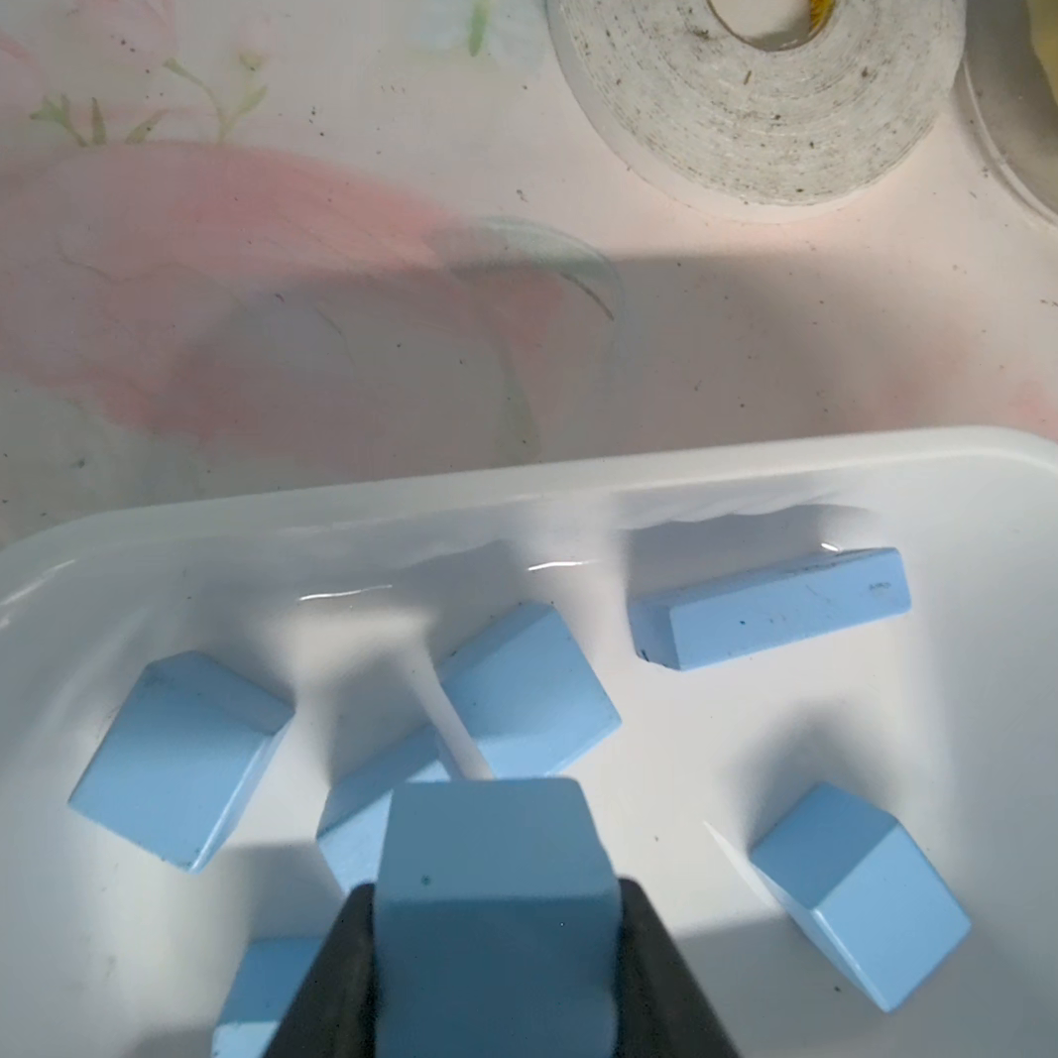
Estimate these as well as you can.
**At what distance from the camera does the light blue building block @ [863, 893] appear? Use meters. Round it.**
About 0.15 m

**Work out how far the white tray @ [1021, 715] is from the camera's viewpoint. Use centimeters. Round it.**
About 16 cm

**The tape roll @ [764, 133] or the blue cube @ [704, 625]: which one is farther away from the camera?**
The tape roll

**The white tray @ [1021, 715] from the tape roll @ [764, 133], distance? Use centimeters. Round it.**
About 16 cm

